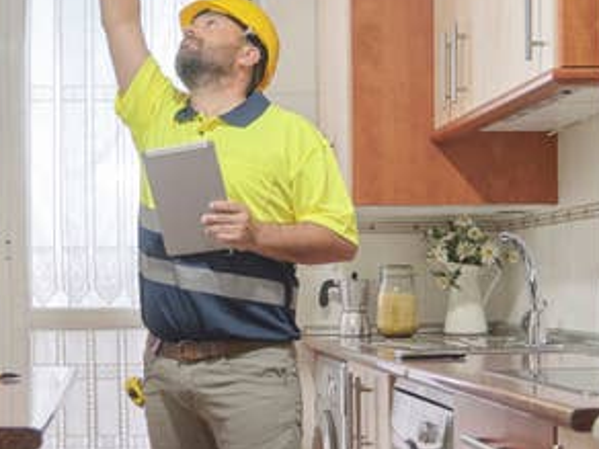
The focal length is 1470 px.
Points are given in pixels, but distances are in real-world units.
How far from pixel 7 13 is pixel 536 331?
2.15 m

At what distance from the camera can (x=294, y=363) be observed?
315cm

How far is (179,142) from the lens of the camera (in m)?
3.25

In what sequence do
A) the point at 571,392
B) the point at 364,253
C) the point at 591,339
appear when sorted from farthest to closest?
the point at 364,253 → the point at 591,339 → the point at 571,392

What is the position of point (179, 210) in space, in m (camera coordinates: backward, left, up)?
(-3.04, 0.25, 0.03)

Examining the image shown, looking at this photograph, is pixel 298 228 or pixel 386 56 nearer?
pixel 298 228

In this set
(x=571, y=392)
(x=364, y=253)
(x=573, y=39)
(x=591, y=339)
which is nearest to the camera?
(x=571, y=392)

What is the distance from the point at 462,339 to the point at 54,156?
1.51 metres

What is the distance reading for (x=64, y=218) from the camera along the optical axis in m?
4.84

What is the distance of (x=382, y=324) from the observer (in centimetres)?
439

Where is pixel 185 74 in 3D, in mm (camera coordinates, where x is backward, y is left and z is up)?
(-3367, 263, 346)

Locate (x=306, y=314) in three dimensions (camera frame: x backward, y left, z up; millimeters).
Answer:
(-4911, -22, -299)

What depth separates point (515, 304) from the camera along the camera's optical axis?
4447mm

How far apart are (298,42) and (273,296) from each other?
195 cm

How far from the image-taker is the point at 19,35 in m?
4.86

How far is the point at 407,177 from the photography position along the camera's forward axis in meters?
4.27

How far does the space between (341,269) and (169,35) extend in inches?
38.2

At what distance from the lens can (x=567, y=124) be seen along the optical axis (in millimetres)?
4005

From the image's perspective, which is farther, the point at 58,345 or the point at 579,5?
the point at 58,345

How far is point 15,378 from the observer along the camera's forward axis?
2.52 metres

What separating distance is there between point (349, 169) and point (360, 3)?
0.49 m

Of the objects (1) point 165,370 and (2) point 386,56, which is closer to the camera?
(1) point 165,370

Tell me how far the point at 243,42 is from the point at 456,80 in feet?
2.57
